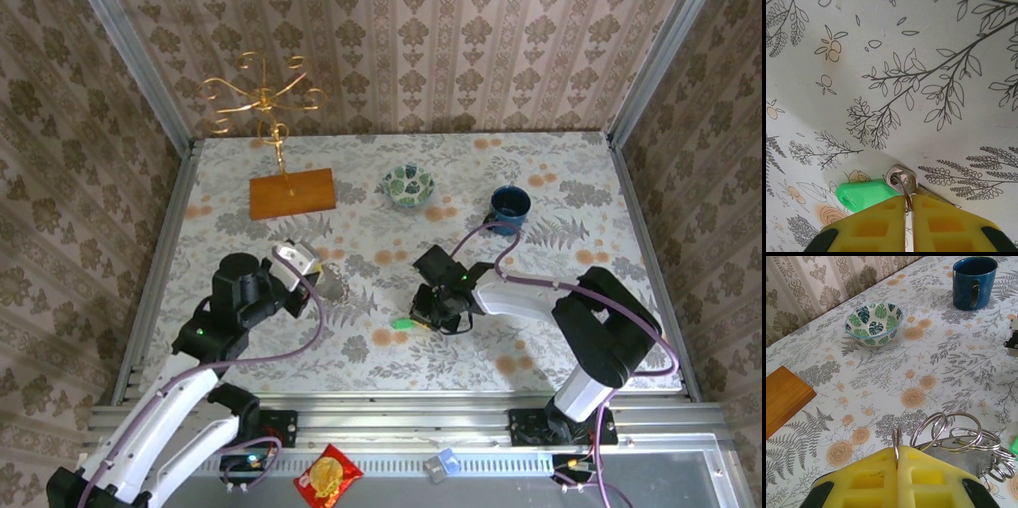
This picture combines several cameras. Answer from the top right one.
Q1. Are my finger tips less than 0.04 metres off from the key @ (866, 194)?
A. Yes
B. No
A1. A. Yes

